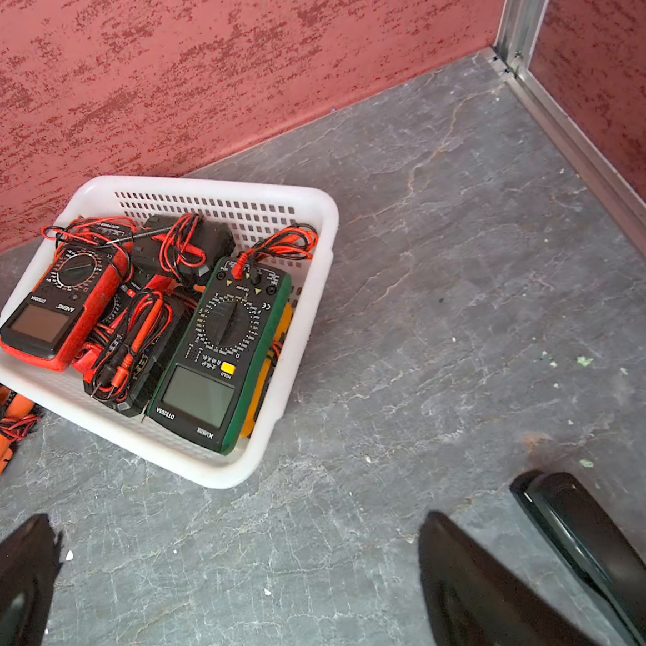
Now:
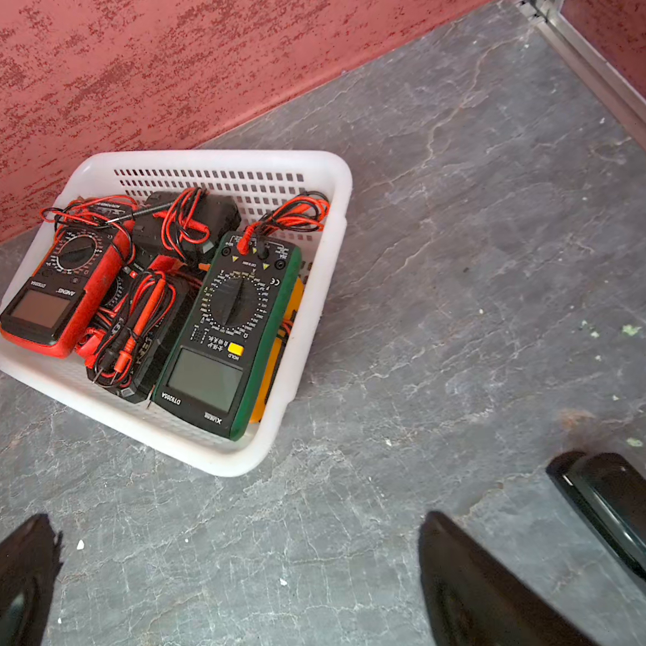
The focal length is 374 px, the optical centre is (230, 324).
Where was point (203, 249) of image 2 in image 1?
[198, 272]
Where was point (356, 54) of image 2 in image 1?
[345, 95]
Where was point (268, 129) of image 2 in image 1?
[261, 159]
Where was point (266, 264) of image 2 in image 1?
[258, 289]
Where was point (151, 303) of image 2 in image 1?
[149, 322]
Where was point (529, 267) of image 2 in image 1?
[496, 300]
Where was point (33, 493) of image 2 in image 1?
[23, 504]
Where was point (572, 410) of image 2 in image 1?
[533, 432]
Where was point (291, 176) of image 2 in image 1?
[283, 208]
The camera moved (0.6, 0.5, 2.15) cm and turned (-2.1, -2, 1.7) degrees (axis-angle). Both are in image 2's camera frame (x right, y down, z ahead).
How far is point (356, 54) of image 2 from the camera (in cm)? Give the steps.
Same point in image 1: (345, 95)
Lens distortion: small, but non-square pixels can throw off triangulation
Depth by eye ≈ 50.8 cm
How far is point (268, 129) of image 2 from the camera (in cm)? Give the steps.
Same point in image 1: (261, 159)
Lens distortion: small, but non-square pixels can throw off triangulation
Depth by eye ≈ 51.6 cm
